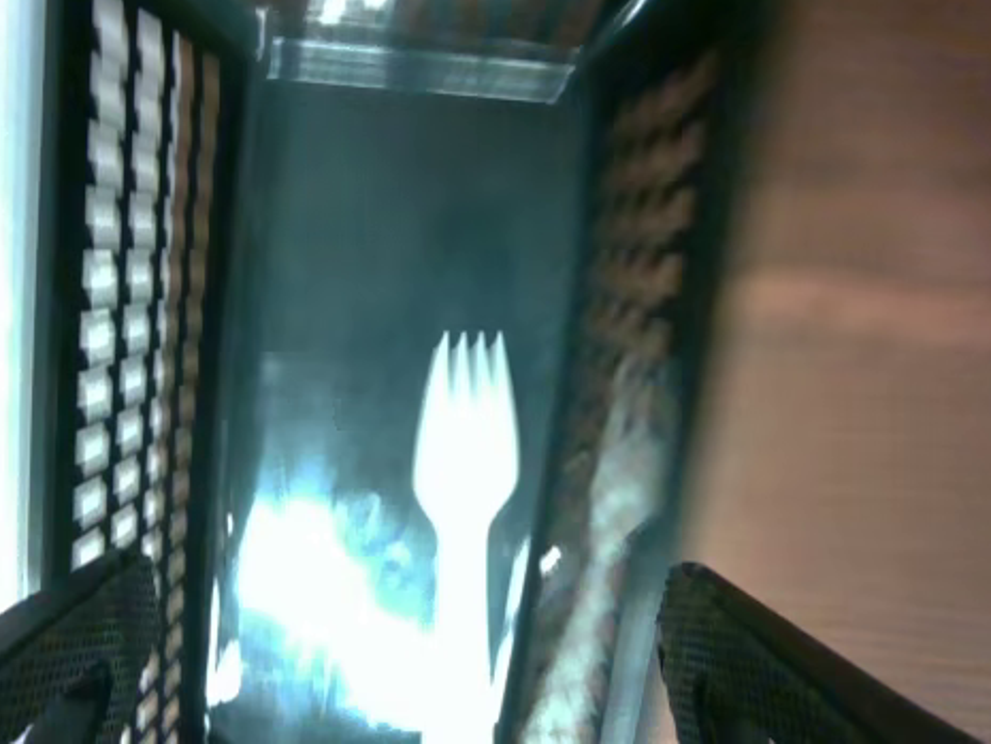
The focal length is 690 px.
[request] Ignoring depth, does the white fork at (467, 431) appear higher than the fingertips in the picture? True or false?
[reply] True.
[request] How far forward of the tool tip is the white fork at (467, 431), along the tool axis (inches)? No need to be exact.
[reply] About 4 inches.
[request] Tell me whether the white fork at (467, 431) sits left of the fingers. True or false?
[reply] False.
